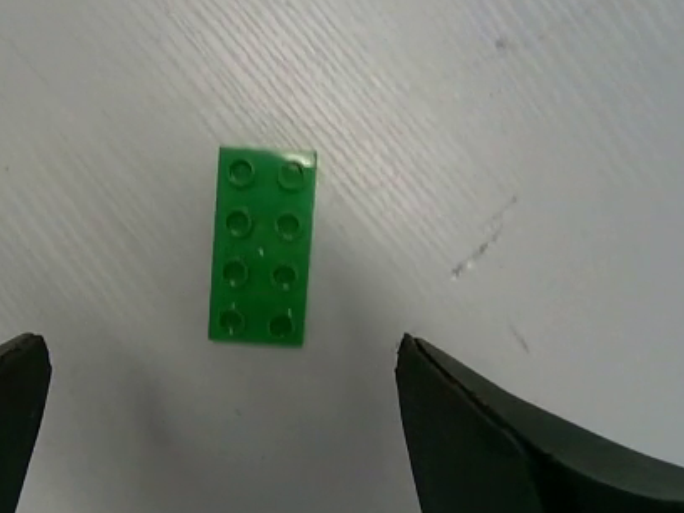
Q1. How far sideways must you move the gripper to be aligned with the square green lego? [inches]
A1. 0.4 in to the right

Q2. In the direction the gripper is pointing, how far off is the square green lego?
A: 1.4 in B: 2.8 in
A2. B

